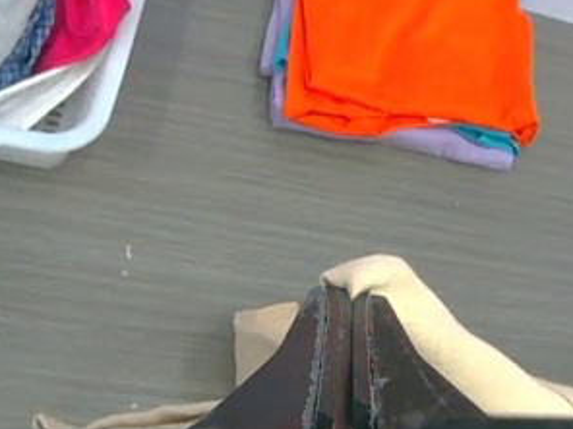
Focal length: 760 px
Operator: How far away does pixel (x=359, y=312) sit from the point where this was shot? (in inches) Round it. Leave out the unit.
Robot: 5
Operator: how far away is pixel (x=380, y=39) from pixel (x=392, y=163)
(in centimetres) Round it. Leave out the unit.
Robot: 11
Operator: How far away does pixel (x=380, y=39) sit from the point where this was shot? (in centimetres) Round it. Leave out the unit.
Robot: 68
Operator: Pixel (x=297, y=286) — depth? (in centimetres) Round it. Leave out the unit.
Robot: 62
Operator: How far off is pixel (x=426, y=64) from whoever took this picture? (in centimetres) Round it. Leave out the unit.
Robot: 69
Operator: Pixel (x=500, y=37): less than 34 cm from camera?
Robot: no
